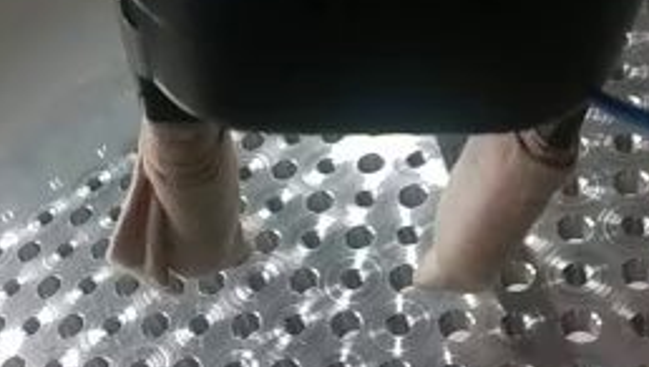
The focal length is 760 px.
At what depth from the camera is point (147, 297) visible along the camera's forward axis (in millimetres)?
222

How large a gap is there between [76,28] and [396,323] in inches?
65.01

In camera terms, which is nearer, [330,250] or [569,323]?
[569,323]

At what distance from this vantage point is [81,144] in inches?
11.03

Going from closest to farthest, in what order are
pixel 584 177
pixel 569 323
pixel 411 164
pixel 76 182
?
pixel 569 323 < pixel 584 177 < pixel 411 164 < pixel 76 182

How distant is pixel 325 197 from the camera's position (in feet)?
0.75

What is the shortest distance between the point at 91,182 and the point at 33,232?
0.03 m

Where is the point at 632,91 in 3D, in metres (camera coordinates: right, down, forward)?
(0.087, -0.026, 0.222)

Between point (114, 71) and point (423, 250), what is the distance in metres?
0.16

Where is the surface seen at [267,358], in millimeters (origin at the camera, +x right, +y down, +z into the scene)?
(-15, 46, 197)

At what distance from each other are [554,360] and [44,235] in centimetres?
16.7

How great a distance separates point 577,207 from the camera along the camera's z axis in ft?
0.66

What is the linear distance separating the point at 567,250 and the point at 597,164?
2.9 centimetres

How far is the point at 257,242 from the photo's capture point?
225 millimetres

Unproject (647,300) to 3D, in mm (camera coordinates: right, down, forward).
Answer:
(74, 27, 178)

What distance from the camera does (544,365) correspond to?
0.17m

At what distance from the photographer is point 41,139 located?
28.9 centimetres

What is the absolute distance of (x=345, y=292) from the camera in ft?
0.67

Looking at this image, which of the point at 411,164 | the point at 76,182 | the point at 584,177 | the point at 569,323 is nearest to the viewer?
the point at 569,323

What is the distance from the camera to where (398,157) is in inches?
9.12

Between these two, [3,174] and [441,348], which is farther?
[3,174]

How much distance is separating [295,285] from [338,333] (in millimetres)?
22

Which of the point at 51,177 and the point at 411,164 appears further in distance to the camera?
the point at 51,177
